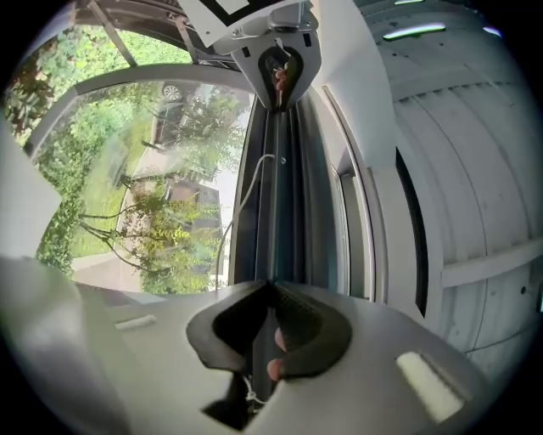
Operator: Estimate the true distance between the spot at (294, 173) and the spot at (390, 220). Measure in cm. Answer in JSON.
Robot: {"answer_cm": 72.3}
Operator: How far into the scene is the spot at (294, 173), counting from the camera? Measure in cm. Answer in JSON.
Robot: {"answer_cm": 13.8}
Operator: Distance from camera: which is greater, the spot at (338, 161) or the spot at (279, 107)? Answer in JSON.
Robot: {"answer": "spot at (338, 161)"}
